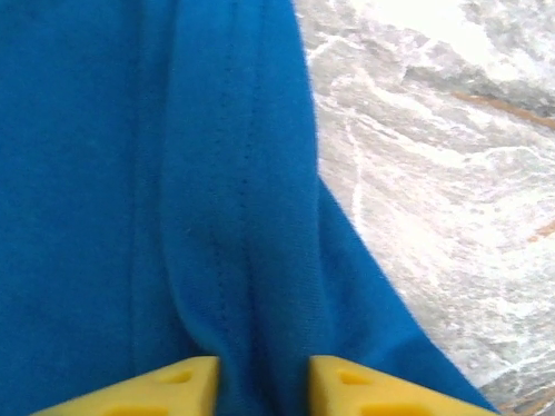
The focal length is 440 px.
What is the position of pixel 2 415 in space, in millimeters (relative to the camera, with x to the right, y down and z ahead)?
(-57, 43, 86)

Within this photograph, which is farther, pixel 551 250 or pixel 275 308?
pixel 551 250

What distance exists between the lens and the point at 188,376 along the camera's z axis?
3.11 inches

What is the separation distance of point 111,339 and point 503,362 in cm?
10.1

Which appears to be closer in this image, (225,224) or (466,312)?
(225,224)

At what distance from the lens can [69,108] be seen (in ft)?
0.32

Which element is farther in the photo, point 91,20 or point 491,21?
point 491,21

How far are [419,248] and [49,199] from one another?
0.09 metres

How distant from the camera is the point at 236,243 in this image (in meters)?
0.09

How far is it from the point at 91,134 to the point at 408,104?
0.274ft

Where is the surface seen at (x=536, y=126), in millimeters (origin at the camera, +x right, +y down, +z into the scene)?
(77, -24, 132)

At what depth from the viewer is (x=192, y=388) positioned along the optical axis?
7.4cm

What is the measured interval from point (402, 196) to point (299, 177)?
36 mm

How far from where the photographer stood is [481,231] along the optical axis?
0.403 feet

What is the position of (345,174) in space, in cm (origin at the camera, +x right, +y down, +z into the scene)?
(1.8, -0.9, 11.6)

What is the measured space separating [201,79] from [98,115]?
25 mm

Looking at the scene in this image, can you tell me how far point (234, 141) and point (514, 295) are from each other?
0.291ft

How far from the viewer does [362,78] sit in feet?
0.40

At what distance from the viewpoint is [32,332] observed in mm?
89

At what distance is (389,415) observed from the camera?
71 mm

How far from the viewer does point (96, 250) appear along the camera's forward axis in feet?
0.31
